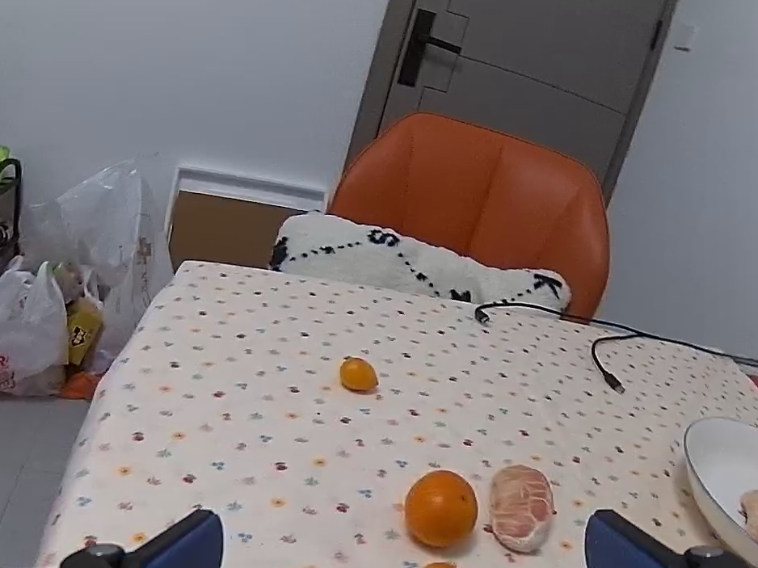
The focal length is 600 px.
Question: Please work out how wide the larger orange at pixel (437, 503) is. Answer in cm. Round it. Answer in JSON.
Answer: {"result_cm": 4}

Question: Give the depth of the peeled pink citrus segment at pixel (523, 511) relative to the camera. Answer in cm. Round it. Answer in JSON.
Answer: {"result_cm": 35}

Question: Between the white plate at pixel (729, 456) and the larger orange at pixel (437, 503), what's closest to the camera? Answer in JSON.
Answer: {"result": "larger orange"}

